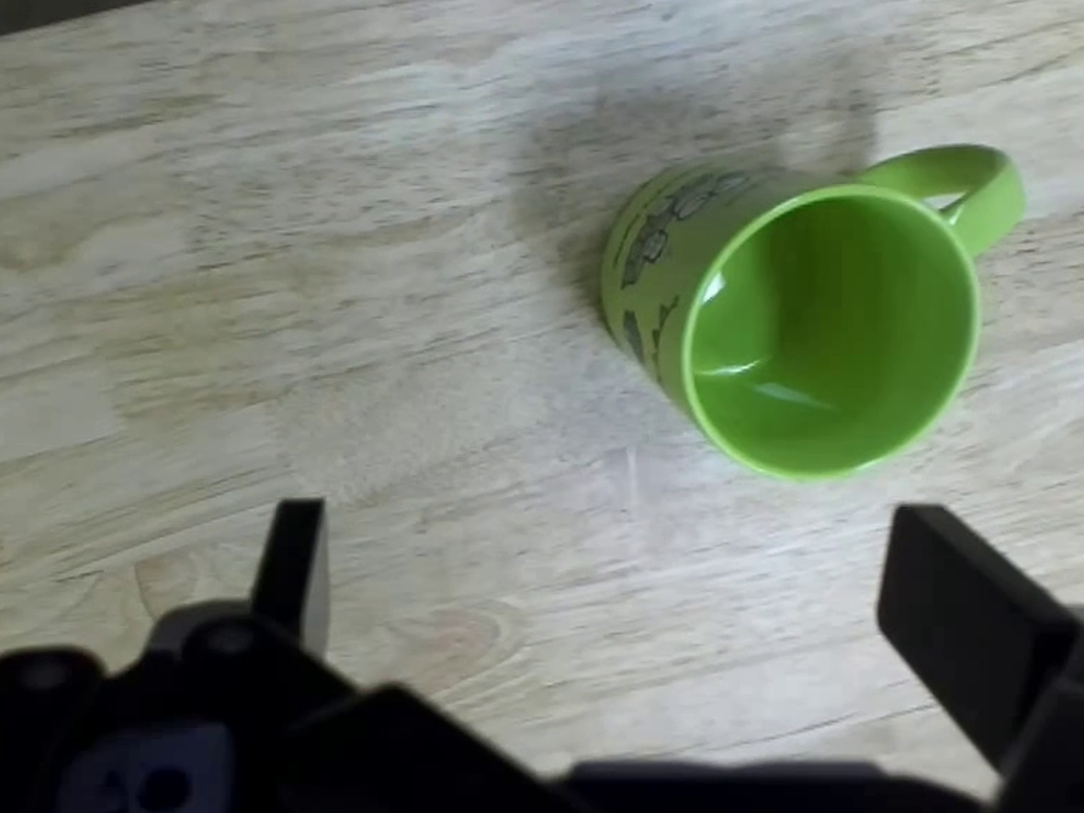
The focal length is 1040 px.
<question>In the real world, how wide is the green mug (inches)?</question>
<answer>4.2 inches</answer>
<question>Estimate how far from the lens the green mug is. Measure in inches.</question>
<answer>14.6 inches</answer>
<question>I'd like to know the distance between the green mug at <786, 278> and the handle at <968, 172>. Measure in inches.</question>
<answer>2.9 inches</answer>
